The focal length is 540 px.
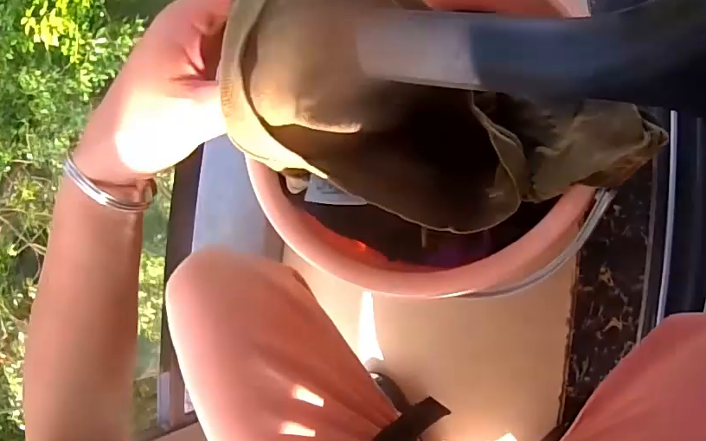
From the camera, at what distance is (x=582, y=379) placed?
629mm

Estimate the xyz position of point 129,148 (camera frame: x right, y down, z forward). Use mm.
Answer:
(-97, -33, 217)

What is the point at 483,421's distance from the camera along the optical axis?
708 millimetres

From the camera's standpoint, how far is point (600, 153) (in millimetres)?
357

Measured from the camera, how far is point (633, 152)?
0.35 m

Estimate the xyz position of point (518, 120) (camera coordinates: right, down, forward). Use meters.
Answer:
(0.125, -0.080, 0.394)

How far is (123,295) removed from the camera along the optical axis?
0.26 metres

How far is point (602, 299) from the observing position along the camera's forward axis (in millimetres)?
633

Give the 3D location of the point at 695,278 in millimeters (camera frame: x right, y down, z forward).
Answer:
(427, 60, 566)

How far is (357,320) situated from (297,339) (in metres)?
0.27

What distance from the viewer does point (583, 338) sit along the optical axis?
636 mm

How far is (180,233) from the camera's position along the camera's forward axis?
66.2 cm

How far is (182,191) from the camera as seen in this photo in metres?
0.66
